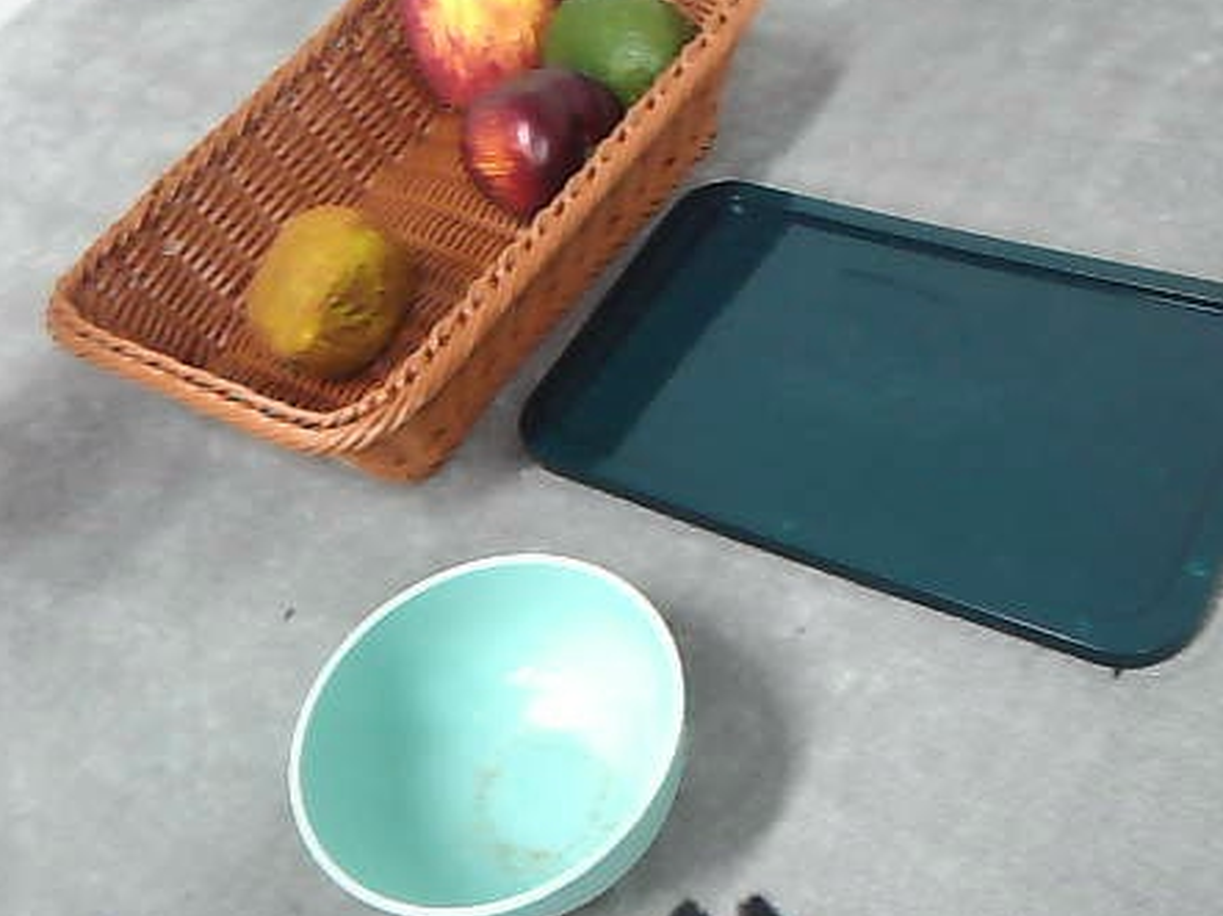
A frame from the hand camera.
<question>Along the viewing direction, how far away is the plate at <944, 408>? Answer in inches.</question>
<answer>17.9</answer>
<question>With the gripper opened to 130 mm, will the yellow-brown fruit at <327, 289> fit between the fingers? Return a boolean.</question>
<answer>true</answer>
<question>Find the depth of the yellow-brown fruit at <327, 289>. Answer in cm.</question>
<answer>48.1</answer>
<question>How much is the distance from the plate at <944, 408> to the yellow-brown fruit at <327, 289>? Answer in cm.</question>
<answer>24.0</answer>
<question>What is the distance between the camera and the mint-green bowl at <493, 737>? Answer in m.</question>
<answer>0.422</answer>
